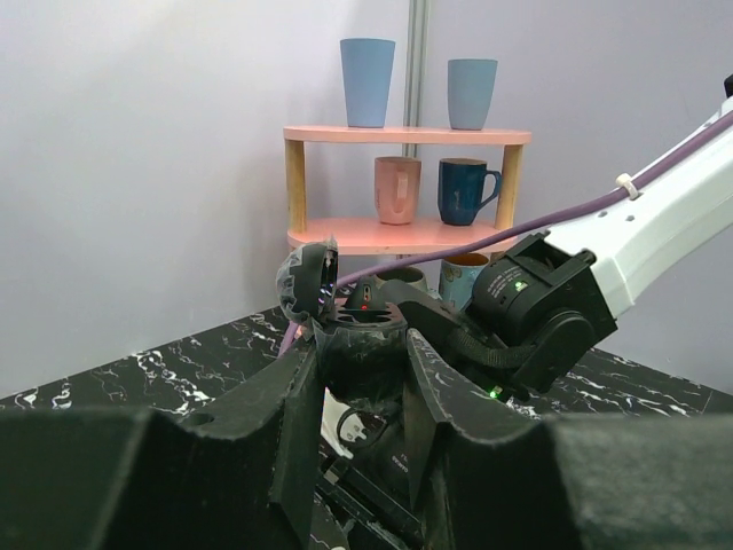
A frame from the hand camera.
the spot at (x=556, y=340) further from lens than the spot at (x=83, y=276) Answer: No.
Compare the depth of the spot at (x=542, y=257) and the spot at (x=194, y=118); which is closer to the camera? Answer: spot at (x=542, y=257)
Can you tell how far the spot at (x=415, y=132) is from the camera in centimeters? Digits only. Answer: 64.3
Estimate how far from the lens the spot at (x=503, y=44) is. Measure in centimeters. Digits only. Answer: 84.7
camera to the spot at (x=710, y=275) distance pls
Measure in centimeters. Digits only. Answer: 71.3
